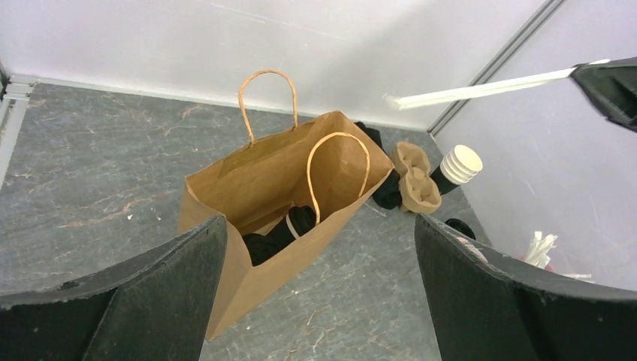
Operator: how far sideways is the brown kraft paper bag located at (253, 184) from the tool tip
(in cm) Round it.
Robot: left 10 cm
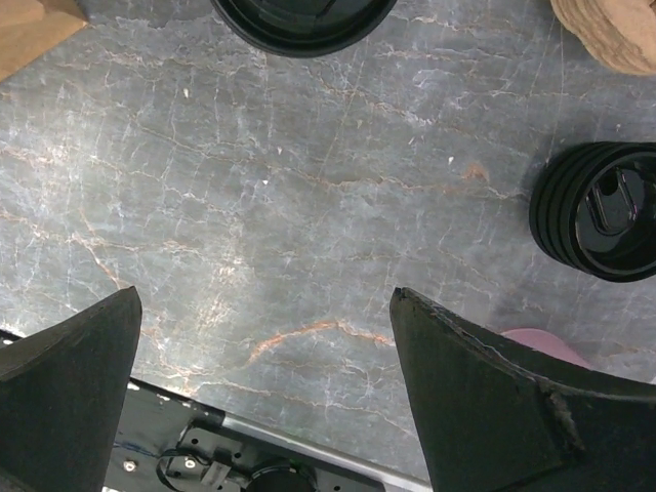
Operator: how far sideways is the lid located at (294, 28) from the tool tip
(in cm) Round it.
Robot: right 1 cm
